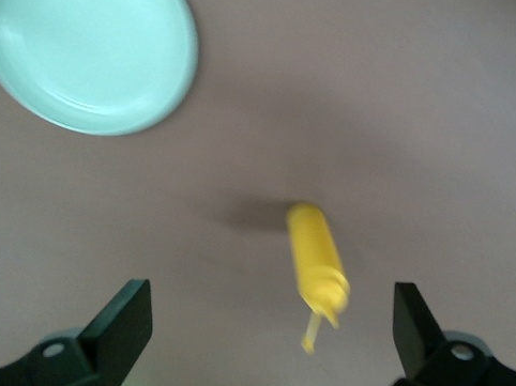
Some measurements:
1. Does the yellow bottle appear on the right-hand side relative to the gripper? Answer in JSON.
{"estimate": true}
2. Tool tip moves 4 inches along its heading. Still short of the yellow bottle afterwards? Answer in JSON.
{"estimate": true}
